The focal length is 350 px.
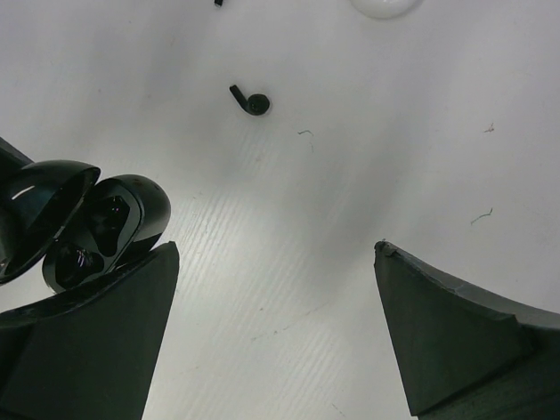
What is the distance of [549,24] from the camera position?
0.22 meters

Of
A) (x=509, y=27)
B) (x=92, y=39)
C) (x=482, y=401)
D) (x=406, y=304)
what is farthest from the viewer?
(x=92, y=39)

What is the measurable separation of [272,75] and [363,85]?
65 mm

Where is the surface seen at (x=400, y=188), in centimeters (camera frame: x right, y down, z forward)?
(8.4, -1.5, 24.3)

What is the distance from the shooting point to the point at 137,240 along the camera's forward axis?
10.8cm

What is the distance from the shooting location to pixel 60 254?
106mm

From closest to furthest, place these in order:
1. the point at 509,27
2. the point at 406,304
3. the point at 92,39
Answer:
the point at 406,304, the point at 509,27, the point at 92,39

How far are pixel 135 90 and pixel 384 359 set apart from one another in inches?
10.93

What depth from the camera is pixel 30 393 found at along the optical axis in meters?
0.06

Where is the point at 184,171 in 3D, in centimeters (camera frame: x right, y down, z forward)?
(-7.3, -3.0, 26.7)

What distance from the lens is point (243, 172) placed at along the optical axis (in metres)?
0.26

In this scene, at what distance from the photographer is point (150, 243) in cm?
11.8

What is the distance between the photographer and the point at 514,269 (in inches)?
9.28

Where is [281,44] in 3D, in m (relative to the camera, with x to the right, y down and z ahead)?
(0.001, -0.119, 0.248)

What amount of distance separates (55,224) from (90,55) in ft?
0.76

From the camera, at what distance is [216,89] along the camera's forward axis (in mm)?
258

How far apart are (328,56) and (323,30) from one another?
0.02 meters

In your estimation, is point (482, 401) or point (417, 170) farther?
point (417, 170)

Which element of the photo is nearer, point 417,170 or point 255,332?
point 417,170

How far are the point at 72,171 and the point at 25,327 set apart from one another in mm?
47

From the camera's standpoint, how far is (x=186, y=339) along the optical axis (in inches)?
10.95

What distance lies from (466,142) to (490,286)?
0.331 feet

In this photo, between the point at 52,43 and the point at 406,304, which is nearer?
the point at 406,304
